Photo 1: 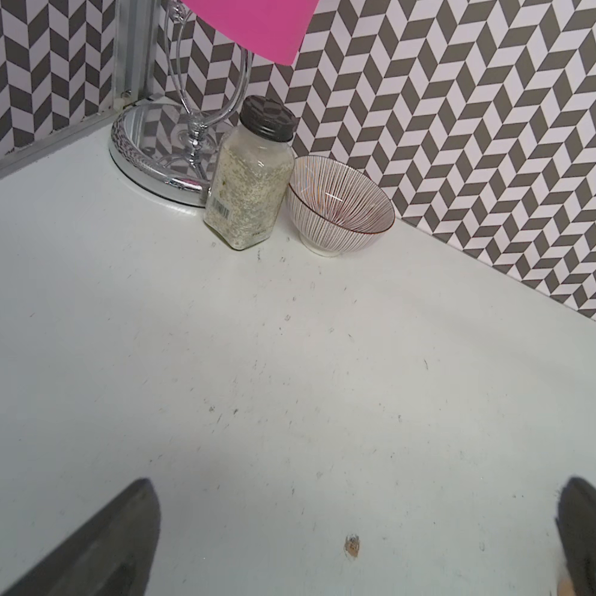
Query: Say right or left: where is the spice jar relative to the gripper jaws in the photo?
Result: Left.
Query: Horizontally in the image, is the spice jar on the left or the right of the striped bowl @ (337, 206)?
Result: Left.
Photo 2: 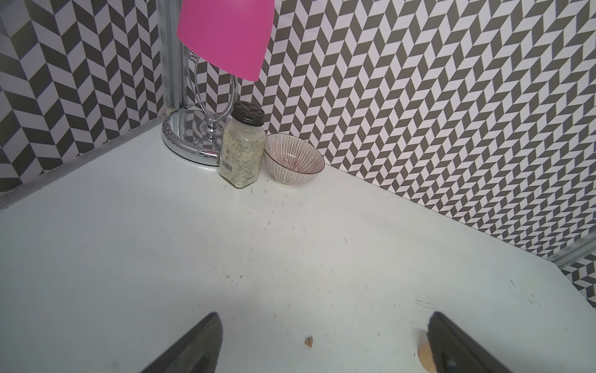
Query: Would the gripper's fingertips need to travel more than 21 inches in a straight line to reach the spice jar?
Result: Nope.
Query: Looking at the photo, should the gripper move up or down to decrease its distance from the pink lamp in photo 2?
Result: Up.
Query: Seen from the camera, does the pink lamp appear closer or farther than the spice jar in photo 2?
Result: Closer.
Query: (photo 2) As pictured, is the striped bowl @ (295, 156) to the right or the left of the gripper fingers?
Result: Left.
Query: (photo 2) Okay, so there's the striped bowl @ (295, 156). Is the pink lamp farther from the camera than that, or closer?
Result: Closer.
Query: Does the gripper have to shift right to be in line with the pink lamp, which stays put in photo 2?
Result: Nope.
